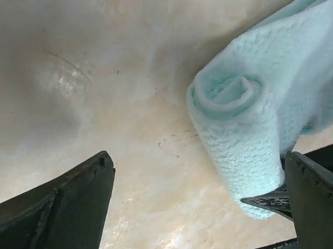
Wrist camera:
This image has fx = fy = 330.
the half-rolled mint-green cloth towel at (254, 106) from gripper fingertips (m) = 0.039
